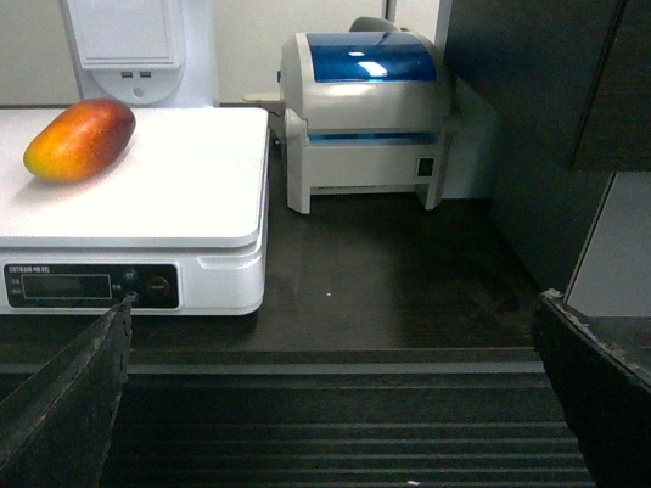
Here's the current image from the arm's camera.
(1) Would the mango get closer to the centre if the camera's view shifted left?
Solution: Yes.
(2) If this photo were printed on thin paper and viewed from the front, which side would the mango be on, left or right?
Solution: Left.
